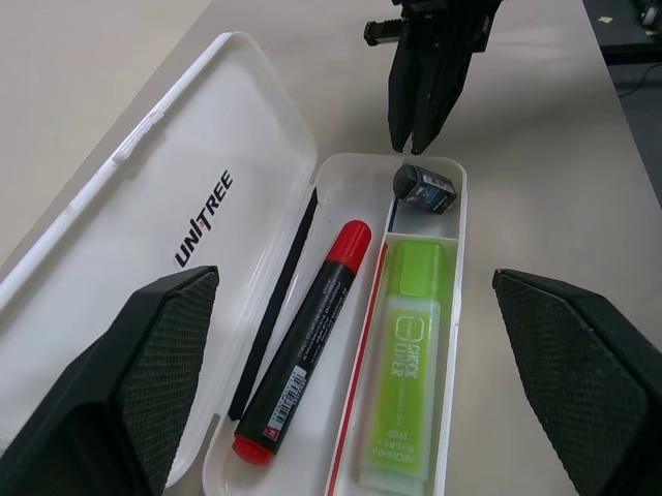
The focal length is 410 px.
What's the as-the-crow-flies distance from the green highlighter seen at x=394, y=464 to the red marker seen at x=261, y=431?
A. 19 cm
B. 6 cm
C. 11 cm
-> B. 6 cm
The red marker less wide than 4 cm?
A. No
B. Yes
-> B. Yes
So how long's the red marker?
A. 25 cm
B. 4 cm
C. 14 cm
D. 8 cm
-> C. 14 cm
